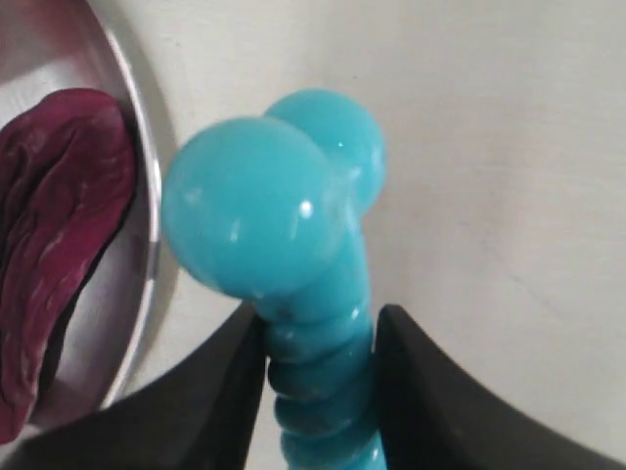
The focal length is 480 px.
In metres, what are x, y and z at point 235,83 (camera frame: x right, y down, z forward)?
(-0.026, -0.045, 0.164)

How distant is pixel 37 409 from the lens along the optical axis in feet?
0.54

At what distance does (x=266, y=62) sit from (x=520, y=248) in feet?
0.37

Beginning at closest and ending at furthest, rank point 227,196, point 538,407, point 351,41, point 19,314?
point 227,196 → point 19,314 → point 351,41 → point 538,407

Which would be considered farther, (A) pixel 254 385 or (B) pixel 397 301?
(B) pixel 397 301

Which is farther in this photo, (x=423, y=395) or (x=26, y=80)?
(x=26, y=80)

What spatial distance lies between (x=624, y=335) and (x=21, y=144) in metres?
0.21

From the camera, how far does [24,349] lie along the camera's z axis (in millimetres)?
147

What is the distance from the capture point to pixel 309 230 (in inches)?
3.13

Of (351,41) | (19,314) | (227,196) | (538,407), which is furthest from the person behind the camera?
(538,407)

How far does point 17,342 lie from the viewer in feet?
0.47

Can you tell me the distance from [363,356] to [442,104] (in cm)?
11.0

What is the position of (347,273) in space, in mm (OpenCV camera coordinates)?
(7, 12, 100)

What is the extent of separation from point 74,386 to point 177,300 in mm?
43

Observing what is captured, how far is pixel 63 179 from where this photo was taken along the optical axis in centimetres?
13.4

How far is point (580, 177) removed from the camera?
17.6 centimetres

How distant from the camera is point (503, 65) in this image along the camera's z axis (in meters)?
0.17

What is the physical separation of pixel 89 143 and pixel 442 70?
11.6 cm

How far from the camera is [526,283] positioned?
18.0 centimetres

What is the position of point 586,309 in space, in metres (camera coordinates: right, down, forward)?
(0.103, 0.036, 0.183)

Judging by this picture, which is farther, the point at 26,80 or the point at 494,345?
the point at 494,345

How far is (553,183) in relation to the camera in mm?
176
